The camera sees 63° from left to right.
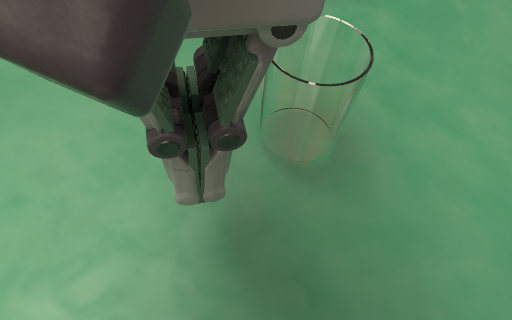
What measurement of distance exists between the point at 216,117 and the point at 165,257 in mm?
131

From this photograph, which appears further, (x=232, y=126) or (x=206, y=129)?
(x=206, y=129)

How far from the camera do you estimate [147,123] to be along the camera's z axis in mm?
160

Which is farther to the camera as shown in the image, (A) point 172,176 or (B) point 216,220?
(B) point 216,220

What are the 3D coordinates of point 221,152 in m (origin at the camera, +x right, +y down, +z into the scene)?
(-0.015, -0.003, 0.178)

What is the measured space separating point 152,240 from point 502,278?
0.756 ft

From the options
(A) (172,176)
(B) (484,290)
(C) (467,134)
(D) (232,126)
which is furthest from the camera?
(C) (467,134)

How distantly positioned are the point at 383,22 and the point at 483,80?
112mm

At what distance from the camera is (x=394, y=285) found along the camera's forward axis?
0.267m

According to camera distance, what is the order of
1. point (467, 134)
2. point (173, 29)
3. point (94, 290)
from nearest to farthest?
point (173, 29), point (94, 290), point (467, 134)

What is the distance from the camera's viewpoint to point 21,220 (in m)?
0.272

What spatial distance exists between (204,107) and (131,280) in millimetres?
135

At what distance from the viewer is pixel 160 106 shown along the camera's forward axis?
14.9cm

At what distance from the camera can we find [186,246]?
0.889 feet

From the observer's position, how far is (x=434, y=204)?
305mm

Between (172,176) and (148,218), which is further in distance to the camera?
(148,218)

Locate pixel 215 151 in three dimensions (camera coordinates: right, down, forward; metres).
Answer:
(-0.017, -0.004, 0.179)

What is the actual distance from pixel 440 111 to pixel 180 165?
10.54 inches

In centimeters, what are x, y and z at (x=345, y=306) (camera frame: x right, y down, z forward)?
(5.5, 9.0, 25.7)

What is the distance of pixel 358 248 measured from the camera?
280 mm

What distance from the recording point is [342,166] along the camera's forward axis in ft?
1.045

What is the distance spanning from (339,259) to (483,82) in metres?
0.236

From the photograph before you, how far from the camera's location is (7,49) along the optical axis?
0.188 ft
